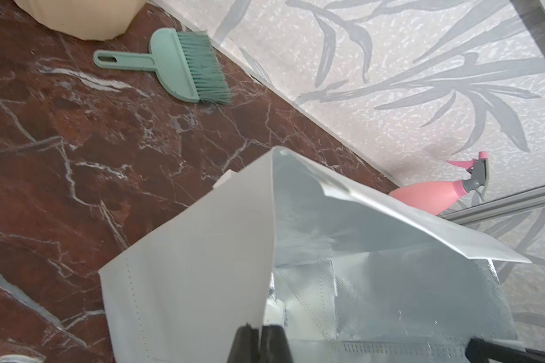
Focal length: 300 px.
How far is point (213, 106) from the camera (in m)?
0.478
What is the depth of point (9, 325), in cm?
25.2
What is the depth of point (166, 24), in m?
0.480
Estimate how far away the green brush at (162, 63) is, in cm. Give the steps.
Real size ≈ 18.8 cm
Endpoints: (93, 55), (221, 70)
Size in pixels = √((221 - 93)² + (70 - 55)²) = 129 px
Distance from the camera = focal length · real size / size in pixels = 300 · 18.8 / 129 = 43.7 cm
